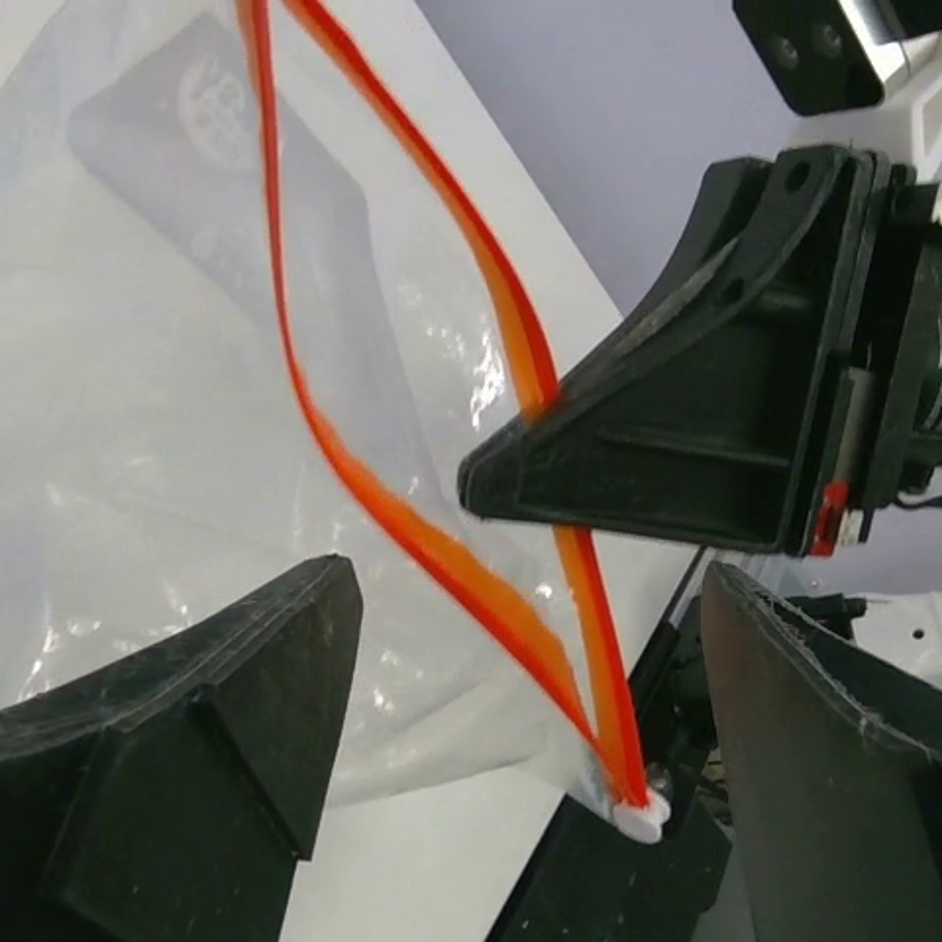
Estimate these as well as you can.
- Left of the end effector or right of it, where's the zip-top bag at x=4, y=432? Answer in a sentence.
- Relative to my fingers, the zip-top bag at x=4, y=432 is on my left.
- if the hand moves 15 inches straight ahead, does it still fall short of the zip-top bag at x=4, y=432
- no
